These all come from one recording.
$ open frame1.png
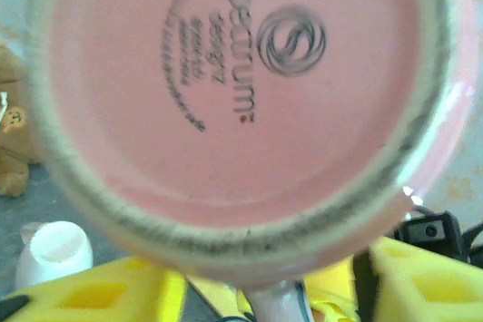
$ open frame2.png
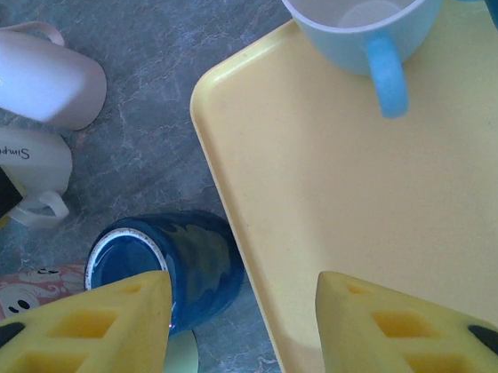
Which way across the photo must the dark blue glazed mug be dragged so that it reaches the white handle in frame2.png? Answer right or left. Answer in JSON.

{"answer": "left"}

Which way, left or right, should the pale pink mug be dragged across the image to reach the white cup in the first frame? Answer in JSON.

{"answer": "left"}

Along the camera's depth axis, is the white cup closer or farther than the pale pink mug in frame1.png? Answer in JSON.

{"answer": "farther"}

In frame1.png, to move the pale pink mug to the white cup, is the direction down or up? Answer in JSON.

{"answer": "down"}

